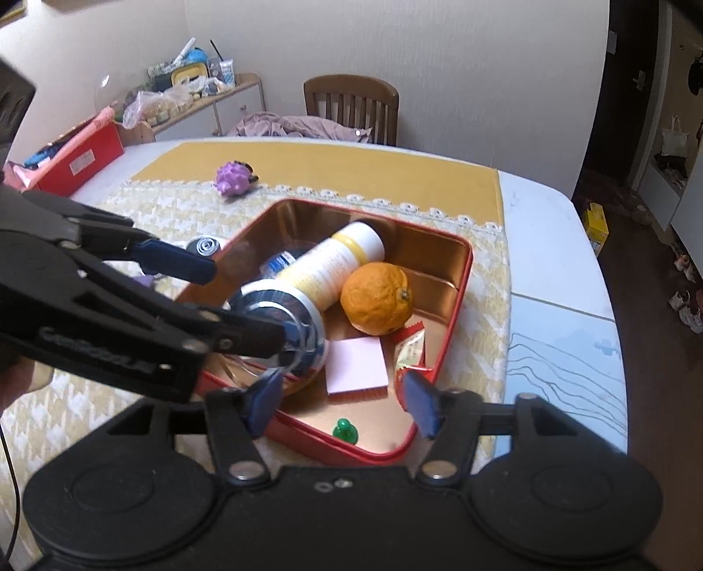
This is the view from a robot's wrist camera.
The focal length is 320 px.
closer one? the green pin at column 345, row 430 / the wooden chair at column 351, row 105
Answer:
the green pin
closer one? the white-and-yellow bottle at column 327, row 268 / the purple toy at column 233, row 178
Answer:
the white-and-yellow bottle
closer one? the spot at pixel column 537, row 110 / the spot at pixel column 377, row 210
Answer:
the spot at pixel column 377, row 210
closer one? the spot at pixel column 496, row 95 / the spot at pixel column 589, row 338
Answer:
the spot at pixel column 589, row 338
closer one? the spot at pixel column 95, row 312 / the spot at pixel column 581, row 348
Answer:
the spot at pixel column 95, row 312
